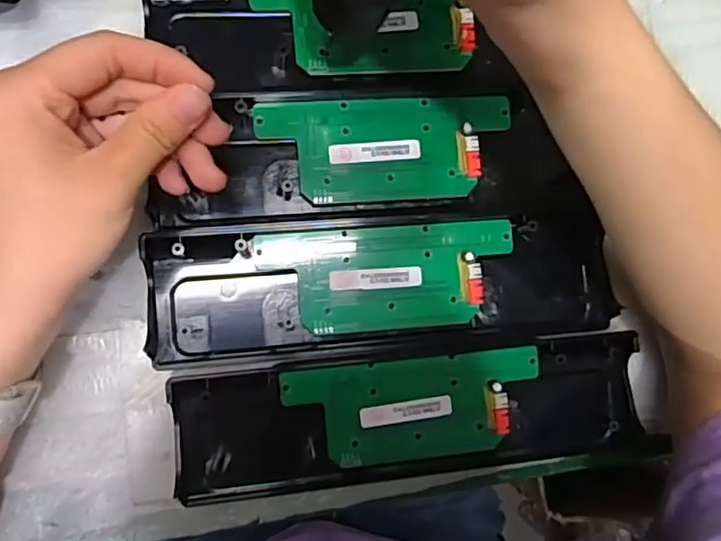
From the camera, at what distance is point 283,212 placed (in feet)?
1.014

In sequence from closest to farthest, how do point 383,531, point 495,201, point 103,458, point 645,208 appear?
point 645,208, point 103,458, point 495,201, point 383,531

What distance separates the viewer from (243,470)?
0.301 m

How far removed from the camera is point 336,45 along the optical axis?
309 mm

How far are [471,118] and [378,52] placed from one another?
0.062 meters

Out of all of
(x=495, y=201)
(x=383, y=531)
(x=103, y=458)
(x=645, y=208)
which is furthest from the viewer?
(x=383, y=531)

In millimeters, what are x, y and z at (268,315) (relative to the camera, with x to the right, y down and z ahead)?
(-49, 24, 305)

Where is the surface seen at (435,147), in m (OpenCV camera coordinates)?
(0.041, -0.067, 0.313)

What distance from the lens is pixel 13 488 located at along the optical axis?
0.288 m

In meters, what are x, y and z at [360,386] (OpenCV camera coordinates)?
(0.000, 0.061, 0.302)

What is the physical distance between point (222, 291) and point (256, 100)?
0.101 metres

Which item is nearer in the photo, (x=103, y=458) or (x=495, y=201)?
(x=103, y=458)

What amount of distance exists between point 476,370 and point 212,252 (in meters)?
0.153

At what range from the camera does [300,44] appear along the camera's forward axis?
0.308 m

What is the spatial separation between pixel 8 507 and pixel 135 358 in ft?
0.319

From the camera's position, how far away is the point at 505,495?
1110 millimetres

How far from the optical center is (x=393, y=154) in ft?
1.019

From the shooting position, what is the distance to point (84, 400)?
29.0 centimetres

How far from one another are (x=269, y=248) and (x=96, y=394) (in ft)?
0.372

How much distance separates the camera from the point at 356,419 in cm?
30.1

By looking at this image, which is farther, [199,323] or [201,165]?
[199,323]

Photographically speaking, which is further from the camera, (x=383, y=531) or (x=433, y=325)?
(x=383, y=531)

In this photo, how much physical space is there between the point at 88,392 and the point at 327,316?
0.126 m
